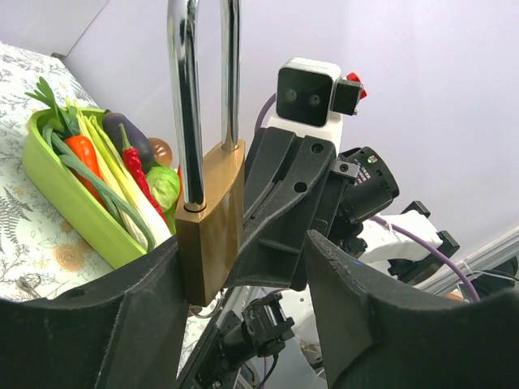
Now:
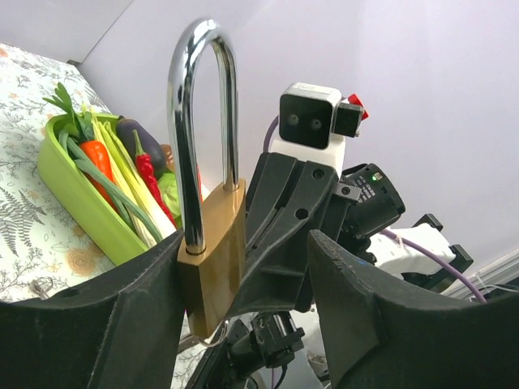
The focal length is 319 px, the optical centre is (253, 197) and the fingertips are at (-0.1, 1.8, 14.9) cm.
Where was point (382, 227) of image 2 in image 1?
[375, 211]
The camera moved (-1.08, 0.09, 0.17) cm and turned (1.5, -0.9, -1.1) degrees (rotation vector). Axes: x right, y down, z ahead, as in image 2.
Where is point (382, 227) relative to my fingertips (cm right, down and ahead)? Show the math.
Same point in image 1: (375, 211)
Lens distortion: small
With the camera's turn undone = (375, 211) rotated by (-1.5, 0.9, 1.1) degrees = (381, 222)
Shift in y = 222 - 227 = -5 px, too small to triangulate
Estimated depth ≈ 30.1 cm
Right of the camera = (x - centre x) × depth / focal length = (382 - 253) × 30.1 / 319 = 12.2 cm
Down from the camera = (y - centre y) × depth / focal length = (227 - 197) × 30.1 / 319 = 2.8 cm
From the fingertips = (right, down, depth) - fingertips = (12.2, 2.8, 30.1) - (-0.1, 1.8, 14.9) = (12.3, 1.0, 15.2) cm
Between the fingers? no
